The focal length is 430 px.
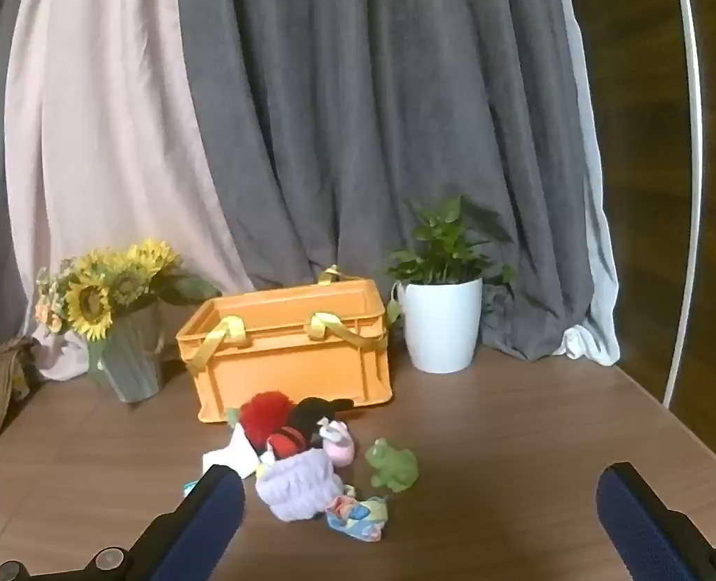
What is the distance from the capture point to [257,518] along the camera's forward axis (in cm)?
39.7

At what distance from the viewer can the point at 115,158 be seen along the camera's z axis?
696mm

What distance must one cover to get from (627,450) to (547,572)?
0.215m

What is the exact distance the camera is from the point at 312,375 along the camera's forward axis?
576mm

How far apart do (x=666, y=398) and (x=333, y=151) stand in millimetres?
680

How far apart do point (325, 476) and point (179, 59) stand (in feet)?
2.554

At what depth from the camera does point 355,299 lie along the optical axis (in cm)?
71.6

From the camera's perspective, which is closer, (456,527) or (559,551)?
(559,551)

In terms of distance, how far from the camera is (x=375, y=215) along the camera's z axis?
719mm

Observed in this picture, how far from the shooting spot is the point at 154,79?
2.144 feet

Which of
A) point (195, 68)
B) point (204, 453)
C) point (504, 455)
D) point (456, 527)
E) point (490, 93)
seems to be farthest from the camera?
point (195, 68)

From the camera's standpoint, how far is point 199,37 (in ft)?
2.158

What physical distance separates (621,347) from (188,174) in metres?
0.828

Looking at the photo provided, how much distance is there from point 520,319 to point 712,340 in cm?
34.8

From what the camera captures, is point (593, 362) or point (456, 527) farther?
point (593, 362)

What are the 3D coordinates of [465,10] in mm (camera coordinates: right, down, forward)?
(154, -466, 578)

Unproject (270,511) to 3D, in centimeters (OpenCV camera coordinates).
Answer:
(-10.0, 23.0, 40.7)

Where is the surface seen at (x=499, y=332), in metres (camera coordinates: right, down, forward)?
(0.256, 0.075, 0.746)

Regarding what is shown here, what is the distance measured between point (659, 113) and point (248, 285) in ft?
2.536

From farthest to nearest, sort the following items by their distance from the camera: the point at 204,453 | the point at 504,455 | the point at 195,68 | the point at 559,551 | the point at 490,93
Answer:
the point at 195,68, the point at 490,93, the point at 204,453, the point at 504,455, the point at 559,551

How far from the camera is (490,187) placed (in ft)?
2.165

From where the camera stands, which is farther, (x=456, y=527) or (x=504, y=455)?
(x=504, y=455)

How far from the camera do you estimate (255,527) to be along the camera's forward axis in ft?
1.265
